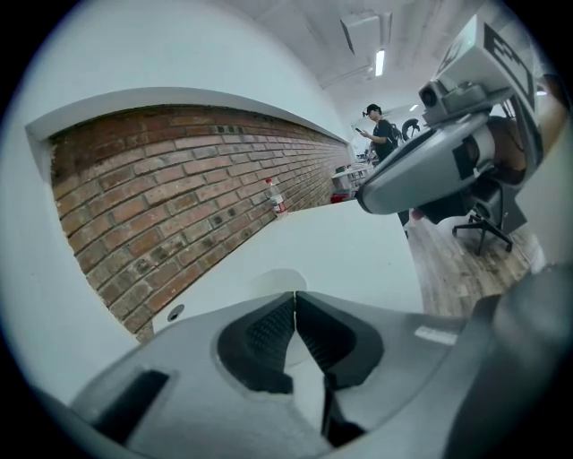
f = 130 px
the point at column 174, row 138 distance from viewpoint (m):
0.368
the point at column 189, row 170 distance from viewpoint (m):
0.426
the point at column 200, row 239 distance from viewpoint (m):
0.450
